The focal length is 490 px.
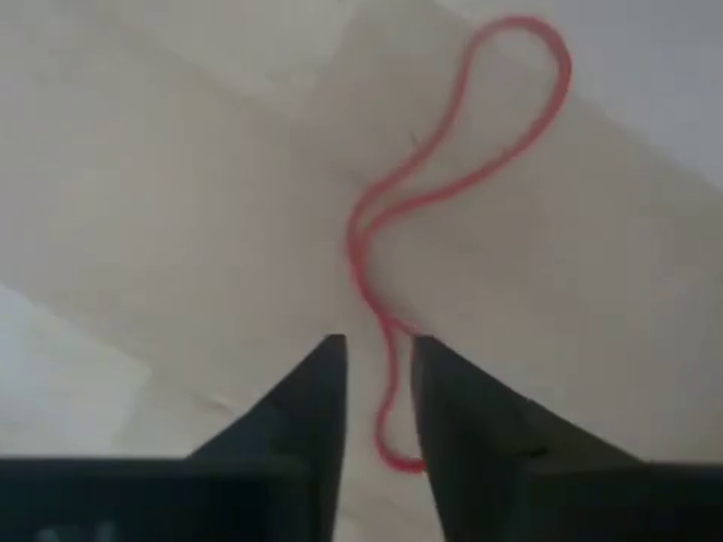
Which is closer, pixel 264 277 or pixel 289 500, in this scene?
pixel 289 500

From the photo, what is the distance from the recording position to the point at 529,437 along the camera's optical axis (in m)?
0.06

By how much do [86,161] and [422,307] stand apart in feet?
0.37

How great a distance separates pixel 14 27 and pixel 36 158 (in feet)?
0.12

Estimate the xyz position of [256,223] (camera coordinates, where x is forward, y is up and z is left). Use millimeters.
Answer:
(148, 14, 32)

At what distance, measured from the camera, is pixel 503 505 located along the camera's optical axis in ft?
0.20

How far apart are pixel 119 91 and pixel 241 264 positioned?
6.2cm

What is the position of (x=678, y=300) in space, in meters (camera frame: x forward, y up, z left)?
(0.148, -0.009, -0.093)

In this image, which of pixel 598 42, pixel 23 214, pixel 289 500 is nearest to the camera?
pixel 289 500

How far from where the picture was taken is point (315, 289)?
15.3 centimetres

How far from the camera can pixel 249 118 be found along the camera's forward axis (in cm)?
13.9

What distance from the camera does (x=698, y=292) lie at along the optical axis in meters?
0.15

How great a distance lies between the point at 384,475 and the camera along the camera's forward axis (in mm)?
172

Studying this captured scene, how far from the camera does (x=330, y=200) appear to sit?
14.5cm

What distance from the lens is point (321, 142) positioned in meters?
0.14

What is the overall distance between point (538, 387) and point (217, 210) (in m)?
0.12

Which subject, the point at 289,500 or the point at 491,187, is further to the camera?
the point at 491,187

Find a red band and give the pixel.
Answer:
[460, 172]
